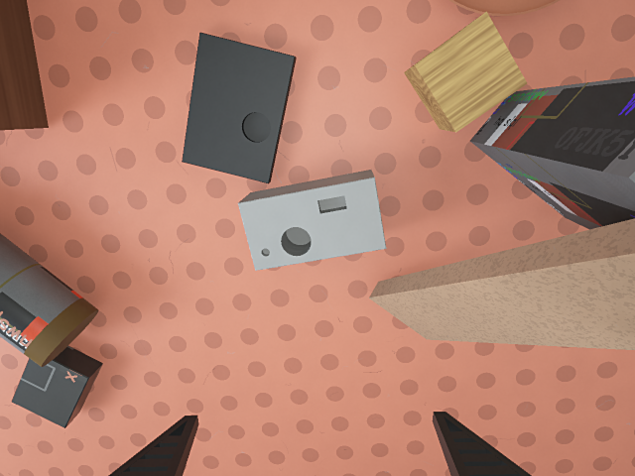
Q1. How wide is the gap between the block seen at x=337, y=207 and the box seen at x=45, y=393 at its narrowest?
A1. 7 inches

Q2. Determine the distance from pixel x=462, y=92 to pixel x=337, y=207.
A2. 4 inches

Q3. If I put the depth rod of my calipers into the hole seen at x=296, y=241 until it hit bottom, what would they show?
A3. 1 inch

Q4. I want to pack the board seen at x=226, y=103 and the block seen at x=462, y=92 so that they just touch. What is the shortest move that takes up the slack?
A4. 3 inches

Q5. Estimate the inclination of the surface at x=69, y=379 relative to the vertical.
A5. 90 deg

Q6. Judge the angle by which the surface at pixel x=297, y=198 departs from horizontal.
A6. 1 deg

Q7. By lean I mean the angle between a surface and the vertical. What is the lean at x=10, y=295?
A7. 50 deg

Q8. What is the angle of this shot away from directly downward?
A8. 17 deg

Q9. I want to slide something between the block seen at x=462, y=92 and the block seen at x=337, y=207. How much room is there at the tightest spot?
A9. 2 inches

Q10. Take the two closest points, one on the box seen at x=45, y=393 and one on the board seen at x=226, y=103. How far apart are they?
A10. 8 inches

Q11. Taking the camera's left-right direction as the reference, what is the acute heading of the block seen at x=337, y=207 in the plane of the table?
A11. 11 deg

